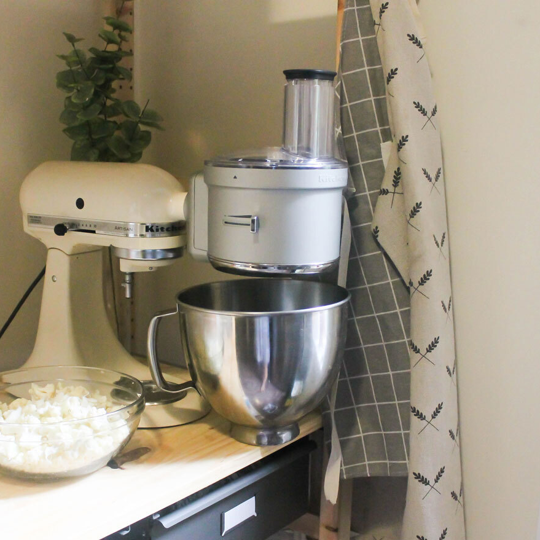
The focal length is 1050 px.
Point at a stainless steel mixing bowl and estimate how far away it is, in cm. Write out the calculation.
Pixel: (259, 350)
Edges: (148, 355), (342, 348)
Size in pixels = √((342 − 148)² + (355 − 348)²) = 194 px
Physical size ≈ 25.1 cm
Depth = focal length × physical size / size in pixels = 1050 × 25.1 / 194 = 135.9 cm
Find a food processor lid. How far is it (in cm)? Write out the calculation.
Pixel: (274, 158)
Edges: (206, 160), (345, 161)
Size in pixels = √((345 − 206)² + (161 − 160)²) = 139 px
Physical size ≈ 17.5 cm
Depth = focal length × physical size / size in pixels = 1050 × 17.5 / 139 = 132.2 cm
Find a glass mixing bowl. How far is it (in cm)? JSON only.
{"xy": [54, 426], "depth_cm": 124.9}
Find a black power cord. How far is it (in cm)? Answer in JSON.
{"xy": [8, 322], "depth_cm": 163.7}
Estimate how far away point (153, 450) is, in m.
1.362
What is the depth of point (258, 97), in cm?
168.4
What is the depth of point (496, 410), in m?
1.422
